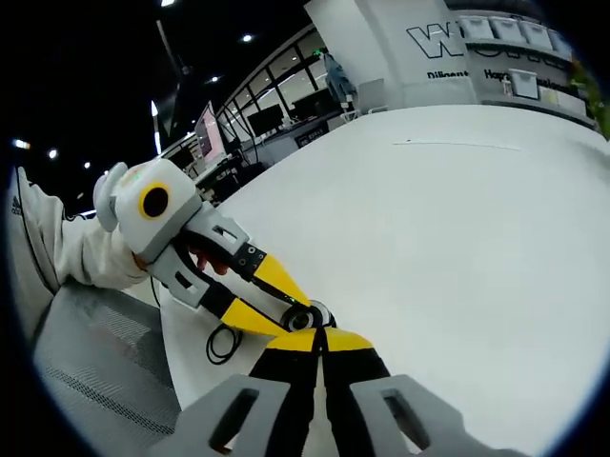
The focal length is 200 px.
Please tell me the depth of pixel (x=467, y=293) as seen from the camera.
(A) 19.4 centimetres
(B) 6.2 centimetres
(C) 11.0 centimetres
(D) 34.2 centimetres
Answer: (C)
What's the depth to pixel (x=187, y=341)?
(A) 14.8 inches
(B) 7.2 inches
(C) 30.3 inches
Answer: (B)
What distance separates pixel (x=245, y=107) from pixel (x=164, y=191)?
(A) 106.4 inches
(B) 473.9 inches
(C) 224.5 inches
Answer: (C)
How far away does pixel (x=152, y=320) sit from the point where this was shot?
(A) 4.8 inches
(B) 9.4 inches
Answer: (B)
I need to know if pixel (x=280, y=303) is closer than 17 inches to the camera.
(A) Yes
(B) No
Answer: (A)
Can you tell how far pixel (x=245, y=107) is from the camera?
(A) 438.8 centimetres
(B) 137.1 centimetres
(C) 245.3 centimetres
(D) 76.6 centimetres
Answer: (A)
